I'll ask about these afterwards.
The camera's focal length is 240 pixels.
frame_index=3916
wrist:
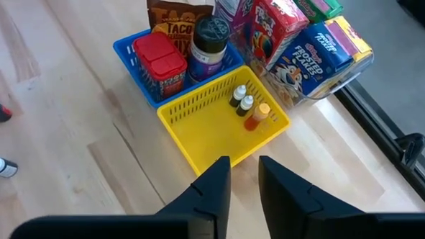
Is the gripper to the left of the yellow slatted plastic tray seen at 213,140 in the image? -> Nope.
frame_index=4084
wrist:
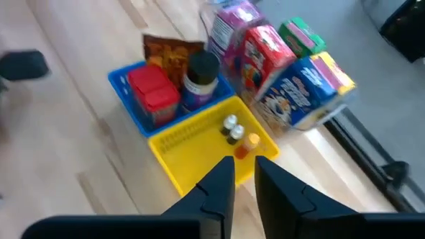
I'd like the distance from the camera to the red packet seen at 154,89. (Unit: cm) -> Roughly 30.0 centimetres.
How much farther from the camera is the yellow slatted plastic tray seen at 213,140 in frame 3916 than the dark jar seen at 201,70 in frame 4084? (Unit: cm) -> 5.8 centimetres.
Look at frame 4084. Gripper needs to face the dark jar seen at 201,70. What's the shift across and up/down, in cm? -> Left 4.4 centimetres, up 1.9 centimetres.
